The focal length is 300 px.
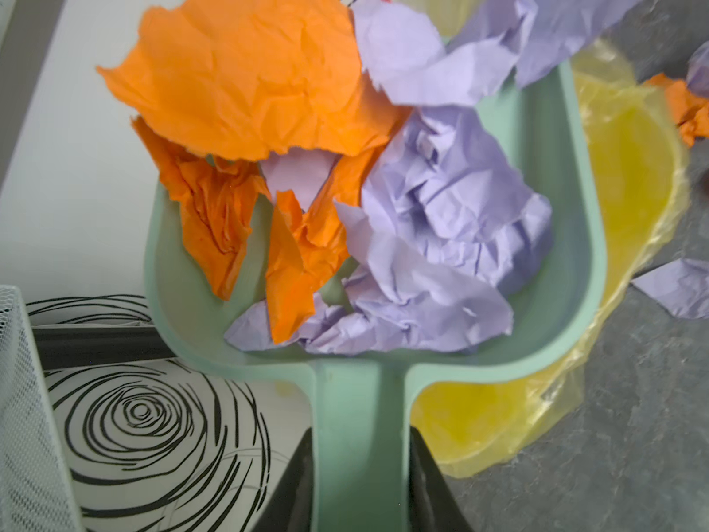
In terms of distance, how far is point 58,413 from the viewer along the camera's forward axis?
0.30 metres

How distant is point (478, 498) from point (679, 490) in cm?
19.6

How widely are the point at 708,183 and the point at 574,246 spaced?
375 mm

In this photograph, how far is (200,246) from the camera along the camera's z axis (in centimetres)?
10.4

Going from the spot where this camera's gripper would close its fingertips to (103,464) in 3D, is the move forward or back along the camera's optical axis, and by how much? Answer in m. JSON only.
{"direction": "forward", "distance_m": 0.195}

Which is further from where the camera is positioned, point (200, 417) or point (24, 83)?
point (200, 417)

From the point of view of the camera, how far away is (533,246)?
9.8cm

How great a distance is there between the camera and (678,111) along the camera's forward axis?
307 mm

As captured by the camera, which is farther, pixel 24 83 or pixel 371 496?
pixel 24 83

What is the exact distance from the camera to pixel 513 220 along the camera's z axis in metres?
0.10

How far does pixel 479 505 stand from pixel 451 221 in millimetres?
413

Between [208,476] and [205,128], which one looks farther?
[208,476]

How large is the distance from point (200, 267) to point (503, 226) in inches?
4.25

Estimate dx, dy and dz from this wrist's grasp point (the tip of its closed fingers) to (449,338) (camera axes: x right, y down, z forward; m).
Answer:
(0.029, -0.030, 0.004)

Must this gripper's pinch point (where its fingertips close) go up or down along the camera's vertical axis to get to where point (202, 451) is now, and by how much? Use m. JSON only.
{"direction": "down", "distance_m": 0.148}

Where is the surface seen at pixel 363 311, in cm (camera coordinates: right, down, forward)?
(0.3, 1.5, 10.4)

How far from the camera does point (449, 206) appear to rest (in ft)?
0.33

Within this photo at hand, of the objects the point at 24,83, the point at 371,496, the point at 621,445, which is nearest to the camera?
the point at 371,496

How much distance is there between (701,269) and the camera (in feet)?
0.95

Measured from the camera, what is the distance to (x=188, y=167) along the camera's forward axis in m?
0.10

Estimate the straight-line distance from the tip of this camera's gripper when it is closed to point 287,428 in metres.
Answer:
0.39

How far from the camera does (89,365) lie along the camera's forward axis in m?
0.35

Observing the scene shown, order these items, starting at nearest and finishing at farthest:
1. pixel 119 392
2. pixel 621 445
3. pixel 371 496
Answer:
pixel 371 496, pixel 621 445, pixel 119 392

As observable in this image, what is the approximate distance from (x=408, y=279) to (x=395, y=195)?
2.8 cm

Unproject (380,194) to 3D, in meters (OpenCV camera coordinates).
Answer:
(0.009, -0.023, 0.103)

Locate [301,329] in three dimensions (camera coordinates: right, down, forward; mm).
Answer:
(-19, 22, 108)

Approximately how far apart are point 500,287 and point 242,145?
9.3cm
